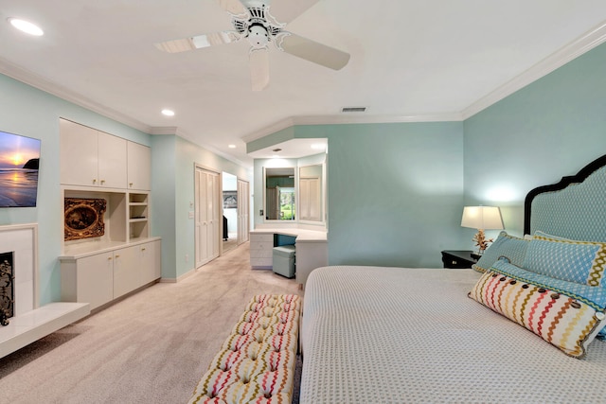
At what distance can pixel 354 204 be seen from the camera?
3.39m

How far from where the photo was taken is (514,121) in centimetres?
243

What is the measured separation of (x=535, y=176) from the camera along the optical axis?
2.21 metres

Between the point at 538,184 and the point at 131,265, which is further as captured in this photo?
the point at 131,265

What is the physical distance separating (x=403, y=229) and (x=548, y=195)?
5.14 ft

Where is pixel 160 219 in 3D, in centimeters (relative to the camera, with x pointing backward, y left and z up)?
(-385, 238, -30)

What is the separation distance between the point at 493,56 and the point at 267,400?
297cm

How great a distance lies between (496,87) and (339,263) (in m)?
2.82

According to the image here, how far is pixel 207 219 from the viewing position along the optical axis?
16.6 feet

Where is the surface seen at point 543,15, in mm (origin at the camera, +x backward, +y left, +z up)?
(-1557, -1625, 1258)

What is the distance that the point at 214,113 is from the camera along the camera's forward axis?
3.17 metres

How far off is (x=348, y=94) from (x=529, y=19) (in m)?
1.49

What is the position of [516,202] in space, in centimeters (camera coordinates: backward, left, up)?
(-241, -223, -1)

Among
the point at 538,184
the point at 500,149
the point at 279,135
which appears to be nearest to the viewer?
the point at 538,184

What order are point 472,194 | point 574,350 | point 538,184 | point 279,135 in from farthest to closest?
point 279,135 > point 472,194 > point 538,184 > point 574,350

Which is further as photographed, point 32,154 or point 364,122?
point 364,122

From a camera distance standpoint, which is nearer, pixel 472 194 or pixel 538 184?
pixel 538 184

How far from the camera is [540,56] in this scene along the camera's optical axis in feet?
6.57

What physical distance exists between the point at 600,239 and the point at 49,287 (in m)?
4.84

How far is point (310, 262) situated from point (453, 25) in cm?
301

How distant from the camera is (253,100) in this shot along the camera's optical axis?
2.79 metres

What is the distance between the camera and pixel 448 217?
10.8 ft

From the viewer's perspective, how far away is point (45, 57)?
6.42ft
